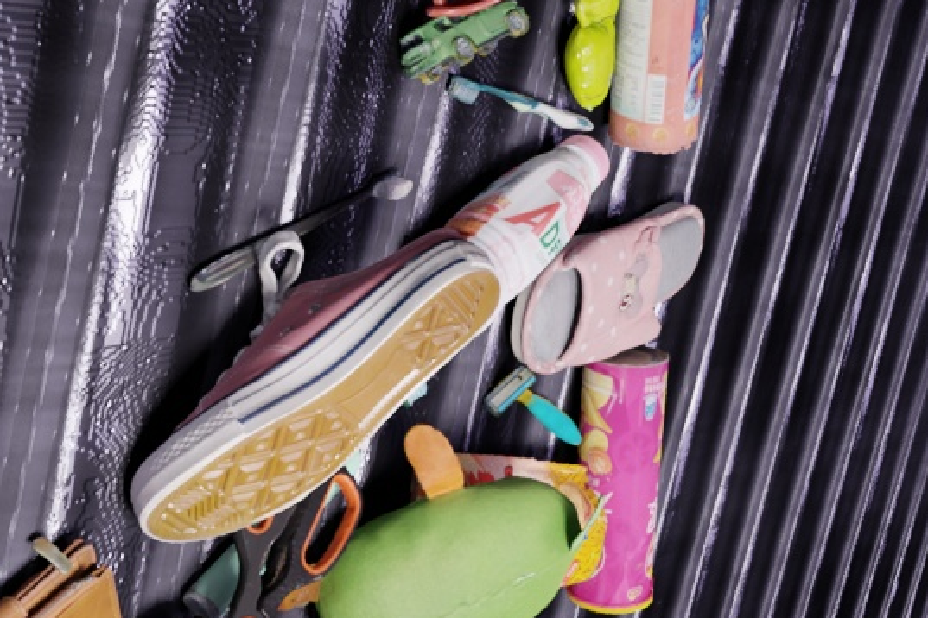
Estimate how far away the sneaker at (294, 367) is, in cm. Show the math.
Opposite edges: (154, 539), (466, 239)
Physical size parallel to the image plane ≈ 24.4 cm
Size in the image = √((466 - 154)² + (539 - 239)²) = 433 px
Focal length ≈ 1590 px
Distance = focal length · physical size / size in the image = 1590 · 24.4 / 433 = 89.6 cm
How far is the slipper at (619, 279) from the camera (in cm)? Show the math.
Opposite edges: (510, 326), (700, 257)
Physical size parallel to the image plane ≈ 15.9 cm
Size in the image = √((700 - 510)² + (326 - 257)²) = 202 px
Distance = focal length · physical size / size in the image = 1590 · 15.9 / 202 = 125.2 cm
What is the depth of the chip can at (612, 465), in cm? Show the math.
Opposite edges: (626, 351), (609, 614)
Physical size parallel to the image plane ≈ 21.4 cm
Size in the image = √((626 - 609)² + (614 - 351)²) = 264 px
Distance = focal length · physical size / size in the image = 1590 · 21.4 / 264 = 128.9 cm
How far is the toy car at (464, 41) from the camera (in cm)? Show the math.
Opposite edges: (403, 71), (522, 6)
Physical size parallel to the image plane ≈ 8.3 cm
Size in the image = √((522 - 403)² + (71 - 6)²) = 136 px
Distance = focal length · physical size / size in the image = 1590 · 8.3 / 136 = 97.0 cm
